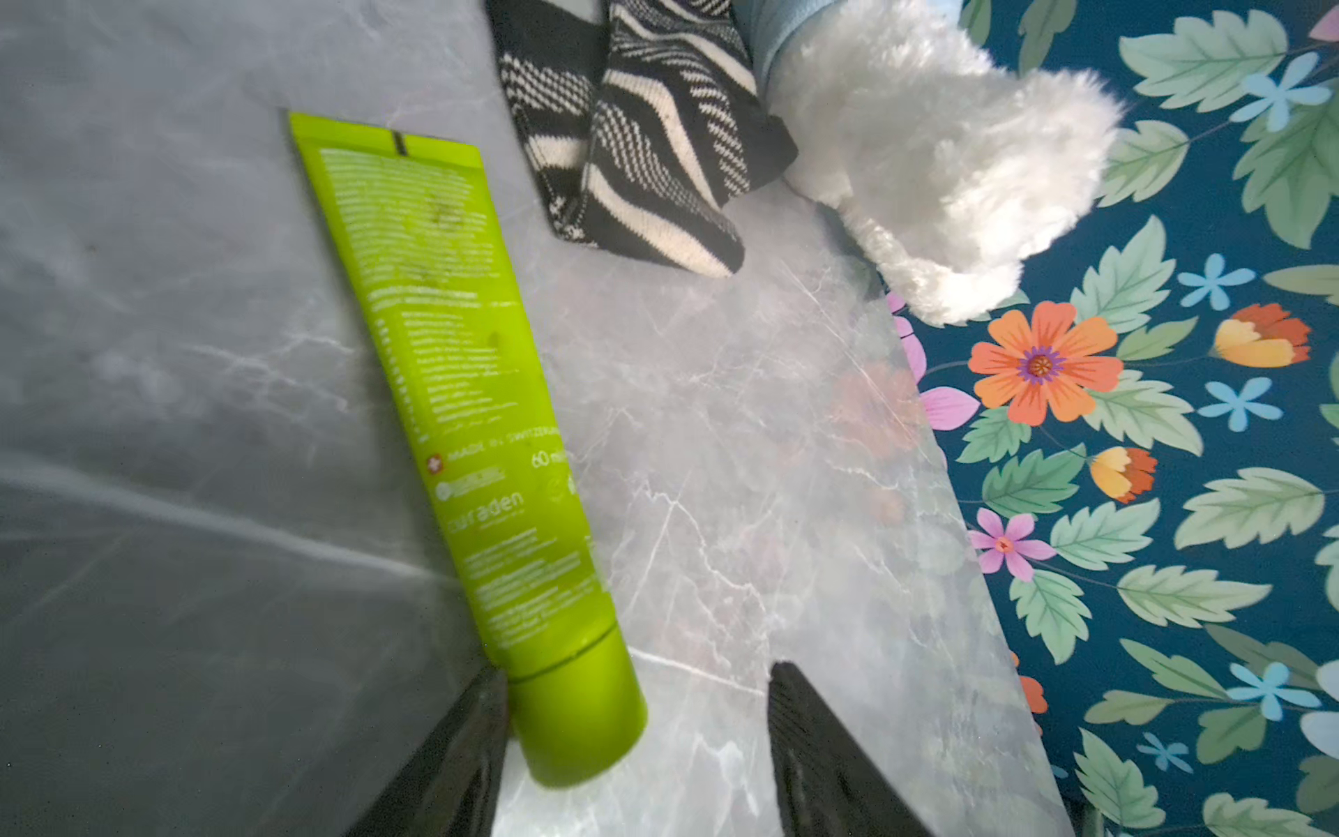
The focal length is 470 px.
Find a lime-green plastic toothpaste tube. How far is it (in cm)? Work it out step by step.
Position in the image: (450, 404)
Endpoints: (379, 128), (615, 762)
Size in pixels = √((615 − 379)² + (762 − 128)²) = 676 px
True size ≈ 14.7 cm
Depth = focal length × true size ÷ size in pixels = 470 × 14.7 ÷ 676 = 10.2 cm
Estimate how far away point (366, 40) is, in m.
0.13
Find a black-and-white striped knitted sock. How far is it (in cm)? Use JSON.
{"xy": [651, 168], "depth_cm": 17.5}
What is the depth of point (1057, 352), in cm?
35.5
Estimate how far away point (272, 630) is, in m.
0.09
